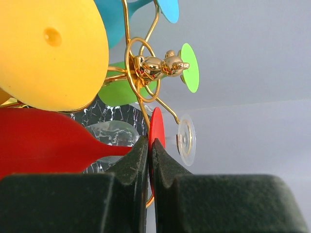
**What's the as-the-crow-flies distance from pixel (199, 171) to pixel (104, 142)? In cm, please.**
49.1 centimetres.

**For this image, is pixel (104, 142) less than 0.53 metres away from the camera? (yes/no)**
Yes.

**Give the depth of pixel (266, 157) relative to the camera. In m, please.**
0.600 metres.

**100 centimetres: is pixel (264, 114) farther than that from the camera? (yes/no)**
No.

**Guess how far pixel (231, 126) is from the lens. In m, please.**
0.691 metres.

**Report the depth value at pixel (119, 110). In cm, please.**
61.3 centimetres.

